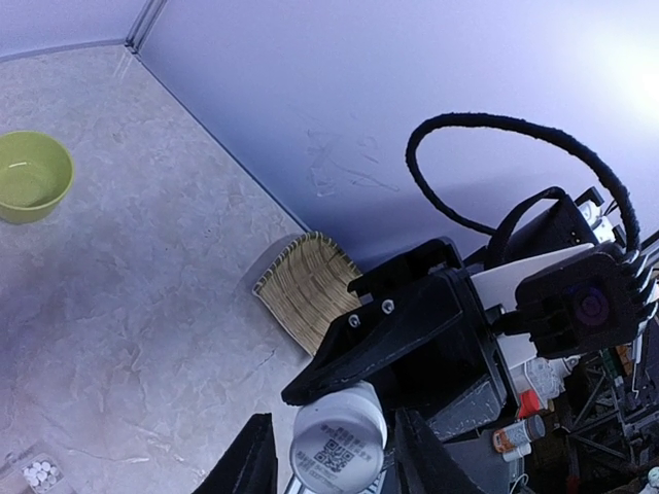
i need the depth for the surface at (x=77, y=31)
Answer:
474 millimeters
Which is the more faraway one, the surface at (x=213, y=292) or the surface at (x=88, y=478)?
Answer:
the surface at (x=213, y=292)
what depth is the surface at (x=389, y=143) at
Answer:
604 millimeters
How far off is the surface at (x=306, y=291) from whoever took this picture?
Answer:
534 millimeters
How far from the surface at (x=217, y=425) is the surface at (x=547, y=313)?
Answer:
333 millimeters
